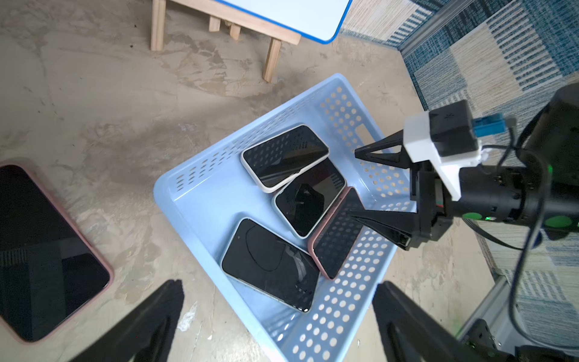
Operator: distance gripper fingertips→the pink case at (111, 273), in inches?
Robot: 8.2 inches.
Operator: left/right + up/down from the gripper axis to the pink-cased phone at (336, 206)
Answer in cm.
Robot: Right: 9.3 centimeters / down: 10.7 centimeters.
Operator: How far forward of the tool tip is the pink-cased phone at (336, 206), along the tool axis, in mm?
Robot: 217 millimeters.
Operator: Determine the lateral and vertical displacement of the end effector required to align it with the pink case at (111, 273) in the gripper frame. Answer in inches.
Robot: Left: 6.8 inches / down: 3.5 inches.
